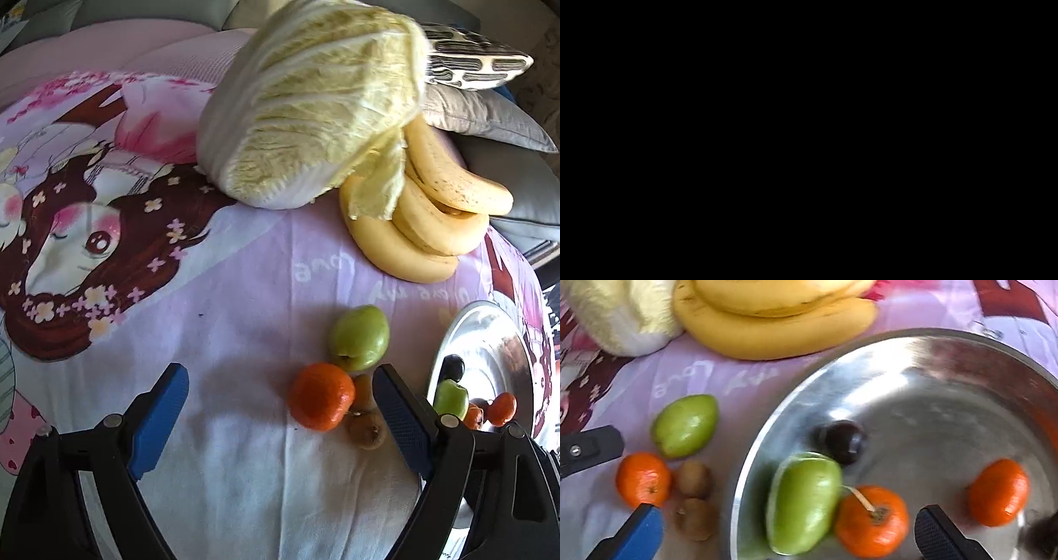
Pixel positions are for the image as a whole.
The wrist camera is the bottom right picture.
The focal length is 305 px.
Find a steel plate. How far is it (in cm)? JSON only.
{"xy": [939, 359], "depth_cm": 17.9}
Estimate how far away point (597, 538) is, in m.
0.182
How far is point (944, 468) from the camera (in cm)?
16.3
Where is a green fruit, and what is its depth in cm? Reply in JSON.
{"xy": [805, 504], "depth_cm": 14.2}
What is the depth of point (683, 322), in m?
0.233
